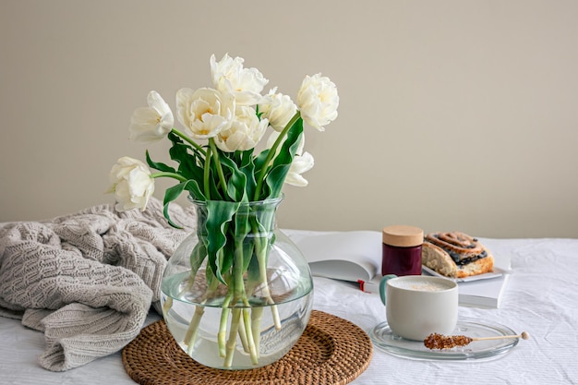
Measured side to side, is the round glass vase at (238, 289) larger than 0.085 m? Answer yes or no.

yes

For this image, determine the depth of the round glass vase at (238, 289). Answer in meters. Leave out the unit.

1.26

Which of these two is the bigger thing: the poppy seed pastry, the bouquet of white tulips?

bouquet of white tulips

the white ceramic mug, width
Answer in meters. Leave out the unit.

0.11

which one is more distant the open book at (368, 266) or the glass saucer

open book

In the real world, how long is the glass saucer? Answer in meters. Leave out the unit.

0.20

